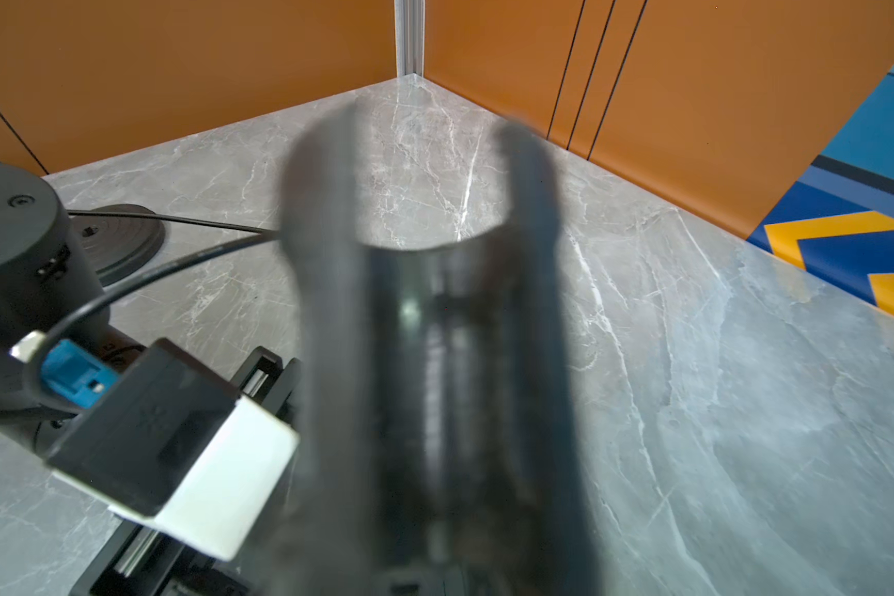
[request] gripper has to go right for the black disc? Answer yes or no.
[reply] No.
[request] I want to know how far the black disc is from the camera.
[reply] The z-distance from the camera to the black disc is 34.1cm.
